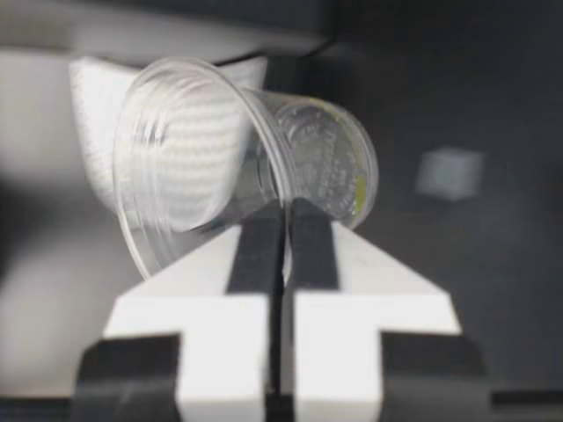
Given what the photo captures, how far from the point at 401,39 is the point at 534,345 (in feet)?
0.442

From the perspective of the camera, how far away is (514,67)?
205 millimetres

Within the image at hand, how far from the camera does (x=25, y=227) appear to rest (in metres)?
0.574

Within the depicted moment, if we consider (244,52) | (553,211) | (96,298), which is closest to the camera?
(553,211)

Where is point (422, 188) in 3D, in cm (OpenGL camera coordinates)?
(6.1, 1.3, -23.8)

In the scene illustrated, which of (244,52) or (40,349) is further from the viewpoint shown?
(40,349)

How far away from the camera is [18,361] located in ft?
2.055

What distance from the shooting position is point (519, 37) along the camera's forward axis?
0.203m

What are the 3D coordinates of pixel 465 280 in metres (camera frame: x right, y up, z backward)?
(0.075, -0.025, -0.226)

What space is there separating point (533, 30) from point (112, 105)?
0.832 feet

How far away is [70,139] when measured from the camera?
0.483 meters

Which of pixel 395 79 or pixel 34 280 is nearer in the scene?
pixel 395 79

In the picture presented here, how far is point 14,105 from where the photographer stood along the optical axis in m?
0.571

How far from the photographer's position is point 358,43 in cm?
25.6

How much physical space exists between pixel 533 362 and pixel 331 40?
162mm

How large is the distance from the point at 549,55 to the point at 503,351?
111 mm

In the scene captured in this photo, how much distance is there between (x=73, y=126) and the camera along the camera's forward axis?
1.562ft

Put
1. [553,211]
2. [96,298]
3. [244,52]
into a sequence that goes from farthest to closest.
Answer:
[96,298]
[244,52]
[553,211]

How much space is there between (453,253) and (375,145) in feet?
0.196

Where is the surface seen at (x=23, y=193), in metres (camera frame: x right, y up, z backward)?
(-0.261, 0.026, -0.572)

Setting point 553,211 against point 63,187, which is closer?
point 553,211

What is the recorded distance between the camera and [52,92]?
503 mm

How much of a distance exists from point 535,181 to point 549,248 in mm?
25
